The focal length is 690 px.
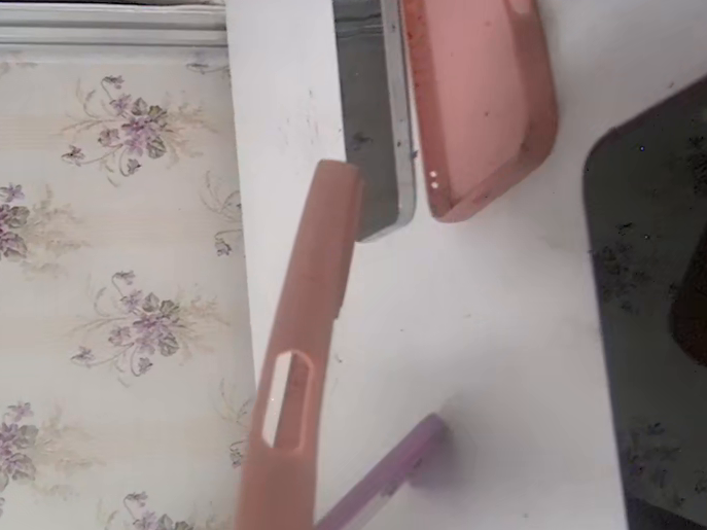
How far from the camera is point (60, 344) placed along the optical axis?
0.728 m

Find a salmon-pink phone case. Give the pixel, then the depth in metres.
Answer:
(277, 472), 0.091 metres

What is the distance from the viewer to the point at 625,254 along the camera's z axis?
18.6 centimetres

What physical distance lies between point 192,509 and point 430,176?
563mm

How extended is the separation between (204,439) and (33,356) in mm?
209

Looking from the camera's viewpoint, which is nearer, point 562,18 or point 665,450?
point 665,450

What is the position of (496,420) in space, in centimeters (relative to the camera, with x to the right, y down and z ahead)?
(5.1, 5.5, 26.3)

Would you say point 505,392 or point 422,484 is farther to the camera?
point 422,484

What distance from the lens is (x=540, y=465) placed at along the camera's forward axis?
0.779ft

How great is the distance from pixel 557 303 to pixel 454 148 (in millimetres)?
83

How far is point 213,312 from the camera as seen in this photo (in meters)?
0.787

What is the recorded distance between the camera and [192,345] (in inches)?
30.40

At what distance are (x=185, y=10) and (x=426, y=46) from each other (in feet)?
1.909

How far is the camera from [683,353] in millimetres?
170

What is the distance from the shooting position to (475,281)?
0.908ft

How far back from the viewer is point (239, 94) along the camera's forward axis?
2.421 feet

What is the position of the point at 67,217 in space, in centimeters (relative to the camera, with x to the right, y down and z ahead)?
(-32.8, -5.0, 75.9)
